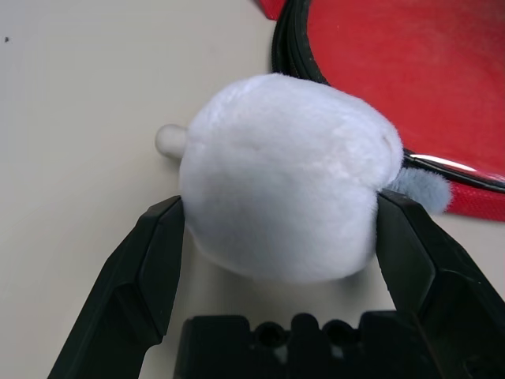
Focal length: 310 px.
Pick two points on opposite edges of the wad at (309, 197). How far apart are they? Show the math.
True span ≈ 7.9 cm
Edges: (228, 85), (361, 268)
Span in the image = √((361 − 228)² + (268 − 85)²) = 226 px
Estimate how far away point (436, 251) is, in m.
0.076
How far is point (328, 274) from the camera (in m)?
0.104
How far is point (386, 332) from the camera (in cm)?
6.2
